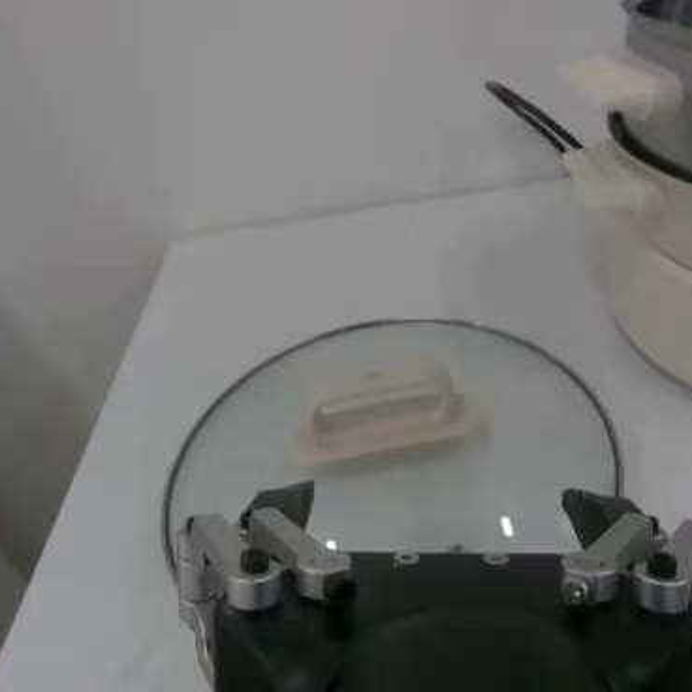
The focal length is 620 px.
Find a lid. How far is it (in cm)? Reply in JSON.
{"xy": [444, 429], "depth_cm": 36.4}
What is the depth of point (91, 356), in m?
0.727
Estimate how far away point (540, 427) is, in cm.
38.6
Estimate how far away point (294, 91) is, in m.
0.588
